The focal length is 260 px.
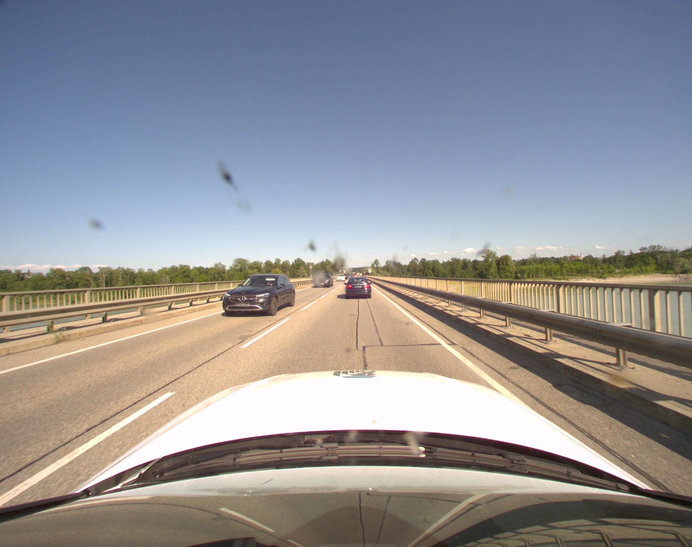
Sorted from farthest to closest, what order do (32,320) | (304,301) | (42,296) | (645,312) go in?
(304,301)
(42,296)
(32,320)
(645,312)

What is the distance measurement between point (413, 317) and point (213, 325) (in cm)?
650

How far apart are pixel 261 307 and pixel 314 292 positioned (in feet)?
45.0

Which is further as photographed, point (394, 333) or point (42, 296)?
point (42, 296)

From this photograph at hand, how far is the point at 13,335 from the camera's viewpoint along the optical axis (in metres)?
5.97

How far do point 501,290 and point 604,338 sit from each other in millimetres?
5454

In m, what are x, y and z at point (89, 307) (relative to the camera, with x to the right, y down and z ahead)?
(-7.09, 0.94, 7.01)

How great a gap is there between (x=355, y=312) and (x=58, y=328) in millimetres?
8286

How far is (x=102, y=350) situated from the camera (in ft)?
17.7

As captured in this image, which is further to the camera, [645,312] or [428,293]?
[428,293]

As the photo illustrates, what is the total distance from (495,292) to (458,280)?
3.23 m

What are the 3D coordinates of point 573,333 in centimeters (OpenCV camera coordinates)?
(334, 91, 389)

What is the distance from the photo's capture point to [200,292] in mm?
11879

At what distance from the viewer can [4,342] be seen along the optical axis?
5423mm

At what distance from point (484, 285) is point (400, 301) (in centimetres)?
547

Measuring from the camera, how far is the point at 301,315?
32.0 ft

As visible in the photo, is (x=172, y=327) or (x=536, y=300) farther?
(x=172, y=327)

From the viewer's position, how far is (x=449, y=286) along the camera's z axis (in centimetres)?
1333

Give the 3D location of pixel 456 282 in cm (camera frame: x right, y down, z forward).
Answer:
(507, 51, 1242)

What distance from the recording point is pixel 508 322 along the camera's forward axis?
6693 millimetres

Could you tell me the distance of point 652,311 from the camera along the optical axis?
4166 mm

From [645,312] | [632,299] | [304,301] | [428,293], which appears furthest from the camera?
[304,301]

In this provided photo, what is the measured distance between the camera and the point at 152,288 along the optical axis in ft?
36.1
